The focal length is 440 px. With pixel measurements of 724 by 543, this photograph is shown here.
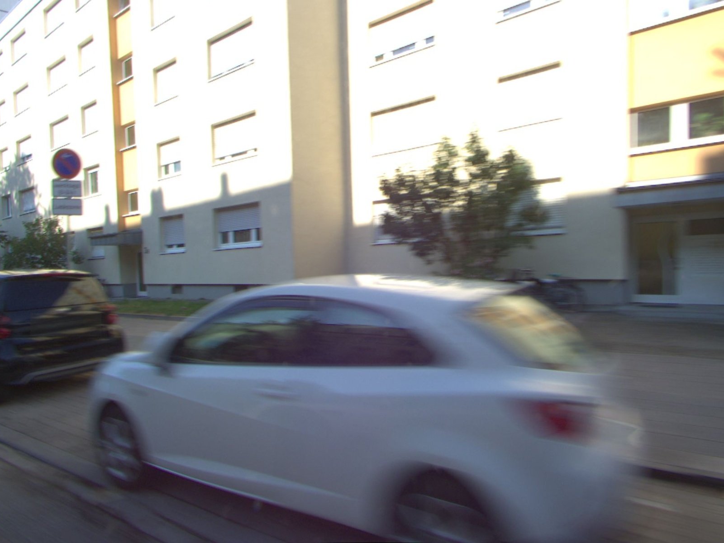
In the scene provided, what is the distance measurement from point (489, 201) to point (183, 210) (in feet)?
38.4

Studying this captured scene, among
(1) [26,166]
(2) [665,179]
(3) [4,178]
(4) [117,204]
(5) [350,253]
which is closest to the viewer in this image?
(2) [665,179]

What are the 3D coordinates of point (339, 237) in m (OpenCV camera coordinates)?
(-0.76, -1.09, 14.96)

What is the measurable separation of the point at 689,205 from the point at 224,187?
43.3ft

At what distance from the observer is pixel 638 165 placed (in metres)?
10.4

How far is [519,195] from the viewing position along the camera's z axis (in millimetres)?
9675

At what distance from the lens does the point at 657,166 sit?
10116mm

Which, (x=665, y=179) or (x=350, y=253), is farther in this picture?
(x=350, y=253)

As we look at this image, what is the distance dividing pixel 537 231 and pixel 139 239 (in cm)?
1520

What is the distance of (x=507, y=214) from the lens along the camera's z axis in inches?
386

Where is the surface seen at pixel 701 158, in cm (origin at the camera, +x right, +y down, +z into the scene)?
(747, -239, 963)

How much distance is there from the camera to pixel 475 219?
980cm

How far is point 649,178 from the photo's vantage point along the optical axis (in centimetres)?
1022

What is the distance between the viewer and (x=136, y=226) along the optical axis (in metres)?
19.5

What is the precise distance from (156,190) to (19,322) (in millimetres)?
13526

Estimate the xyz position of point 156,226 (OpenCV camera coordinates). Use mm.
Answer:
(-8138, -1697, 17884)

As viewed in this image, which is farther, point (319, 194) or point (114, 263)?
point (114, 263)

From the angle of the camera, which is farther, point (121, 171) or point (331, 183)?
point (121, 171)

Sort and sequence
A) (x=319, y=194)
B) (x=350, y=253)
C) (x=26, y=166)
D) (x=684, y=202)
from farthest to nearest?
(x=26, y=166) > (x=350, y=253) > (x=319, y=194) > (x=684, y=202)

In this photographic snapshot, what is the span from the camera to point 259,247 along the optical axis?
46.5 feet

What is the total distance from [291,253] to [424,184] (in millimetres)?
4447

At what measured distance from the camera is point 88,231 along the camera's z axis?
21.6m

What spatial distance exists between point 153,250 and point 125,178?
4194 mm
